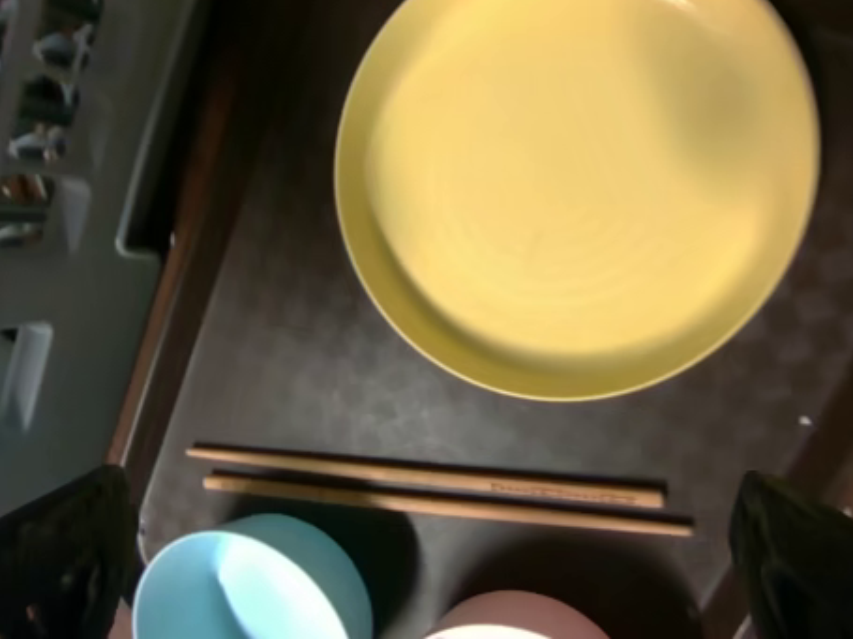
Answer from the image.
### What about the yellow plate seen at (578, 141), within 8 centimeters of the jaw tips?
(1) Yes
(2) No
(2)

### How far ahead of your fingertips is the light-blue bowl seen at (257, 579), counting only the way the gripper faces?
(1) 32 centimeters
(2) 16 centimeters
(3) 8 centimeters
(2)

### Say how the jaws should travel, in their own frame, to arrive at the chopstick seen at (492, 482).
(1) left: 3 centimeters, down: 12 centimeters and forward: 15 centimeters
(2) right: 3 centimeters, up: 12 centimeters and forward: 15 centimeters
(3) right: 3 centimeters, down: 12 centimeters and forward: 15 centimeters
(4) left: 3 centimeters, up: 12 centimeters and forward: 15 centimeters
(3)

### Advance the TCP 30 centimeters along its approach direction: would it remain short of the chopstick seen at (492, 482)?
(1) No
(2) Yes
(1)

